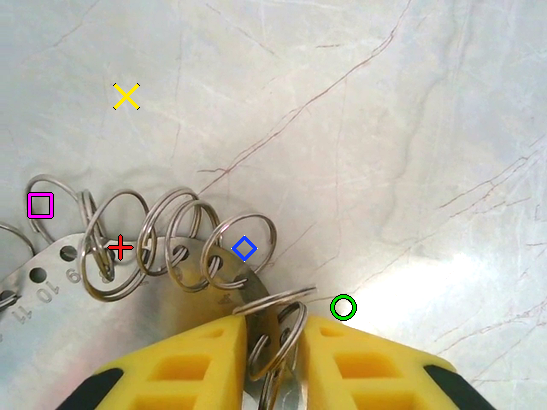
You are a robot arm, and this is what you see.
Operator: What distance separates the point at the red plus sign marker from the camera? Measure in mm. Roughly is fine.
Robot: 91 millimeters
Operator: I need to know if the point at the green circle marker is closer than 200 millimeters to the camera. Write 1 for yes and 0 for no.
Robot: 1
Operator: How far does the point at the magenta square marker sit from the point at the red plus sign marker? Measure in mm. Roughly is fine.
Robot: 24 millimeters
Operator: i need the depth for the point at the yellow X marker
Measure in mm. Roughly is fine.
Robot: 89 millimeters
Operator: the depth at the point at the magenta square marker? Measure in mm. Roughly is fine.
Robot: 89 millimeters
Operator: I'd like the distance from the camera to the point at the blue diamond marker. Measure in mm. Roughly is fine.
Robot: 94 millimeters
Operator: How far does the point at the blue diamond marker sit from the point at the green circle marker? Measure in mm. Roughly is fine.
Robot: 34 millimeters
